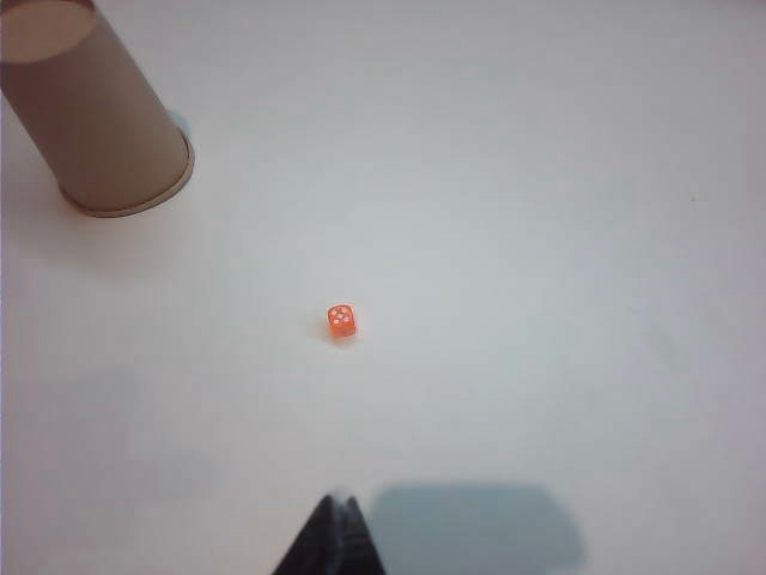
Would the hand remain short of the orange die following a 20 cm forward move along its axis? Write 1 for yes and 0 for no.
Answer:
0
